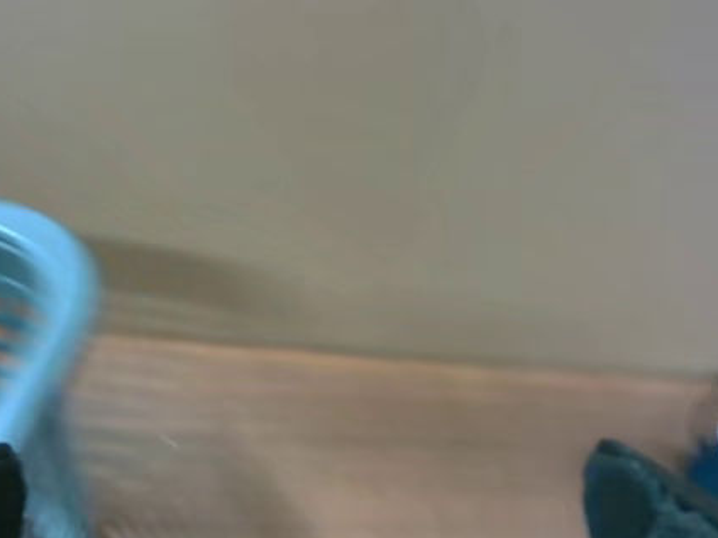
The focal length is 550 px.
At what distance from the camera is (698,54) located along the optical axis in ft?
1.20

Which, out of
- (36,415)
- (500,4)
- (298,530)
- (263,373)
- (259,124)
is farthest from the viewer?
(263,373)

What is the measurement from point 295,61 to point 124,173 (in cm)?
16.2

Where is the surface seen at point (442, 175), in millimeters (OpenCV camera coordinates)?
(62, -70, 422)

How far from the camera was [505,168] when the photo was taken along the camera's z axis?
0.42 meters

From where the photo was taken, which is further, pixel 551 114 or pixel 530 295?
pixel 530 295

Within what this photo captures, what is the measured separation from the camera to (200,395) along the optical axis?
19.86 inches

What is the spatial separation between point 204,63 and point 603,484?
34.6 cm

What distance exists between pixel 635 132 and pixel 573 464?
28.9 cm

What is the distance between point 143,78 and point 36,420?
259 millimetres

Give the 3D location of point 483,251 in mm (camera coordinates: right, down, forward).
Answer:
(103, -15, 474)

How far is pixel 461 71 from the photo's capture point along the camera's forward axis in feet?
1.21

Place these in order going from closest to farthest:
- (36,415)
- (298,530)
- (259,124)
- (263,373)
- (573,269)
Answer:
(36,415) < (259,124) < (298,530) < (573,269) < (263,373)

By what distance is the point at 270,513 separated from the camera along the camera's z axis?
43.2cm

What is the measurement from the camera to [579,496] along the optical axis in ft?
1.58

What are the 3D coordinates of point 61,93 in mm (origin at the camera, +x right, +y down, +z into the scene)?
(-207, -123, 366)

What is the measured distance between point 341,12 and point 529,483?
0.41m

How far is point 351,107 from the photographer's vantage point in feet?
1.25

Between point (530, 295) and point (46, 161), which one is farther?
point (530, 295)

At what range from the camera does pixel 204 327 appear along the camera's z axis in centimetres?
53.4

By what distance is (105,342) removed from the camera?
53.4cm

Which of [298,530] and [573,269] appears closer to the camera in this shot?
[298,530]

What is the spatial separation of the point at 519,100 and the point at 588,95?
4.5cm
